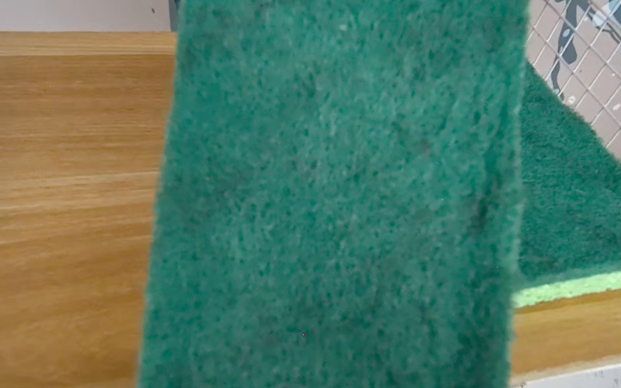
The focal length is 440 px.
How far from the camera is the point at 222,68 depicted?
86mm

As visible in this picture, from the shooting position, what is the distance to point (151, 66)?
0.703 ft

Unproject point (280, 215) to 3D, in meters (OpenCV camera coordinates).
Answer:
(-0.005, 0.004, 0.080)

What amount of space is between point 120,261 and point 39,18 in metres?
0.364

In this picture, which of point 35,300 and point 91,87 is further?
point 91,87

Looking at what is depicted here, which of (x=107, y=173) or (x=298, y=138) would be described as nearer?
(x=298, y=138)

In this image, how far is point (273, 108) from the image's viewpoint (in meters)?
0.084

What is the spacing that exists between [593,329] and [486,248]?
105 millimetres

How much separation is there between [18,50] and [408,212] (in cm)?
21.2

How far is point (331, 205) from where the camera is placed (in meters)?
0.080

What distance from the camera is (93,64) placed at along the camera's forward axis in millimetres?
210

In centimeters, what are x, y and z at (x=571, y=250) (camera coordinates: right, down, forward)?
(8.5, 1.8, 14.5)

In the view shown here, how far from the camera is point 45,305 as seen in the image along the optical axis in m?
0.132

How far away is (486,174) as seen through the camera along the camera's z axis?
0.078 meters

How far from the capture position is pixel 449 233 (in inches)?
3.04

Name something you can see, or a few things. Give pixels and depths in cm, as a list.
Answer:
- shelved green sponge (582, 201): 16.0 cm

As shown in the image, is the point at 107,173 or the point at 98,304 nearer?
the point at 98,304
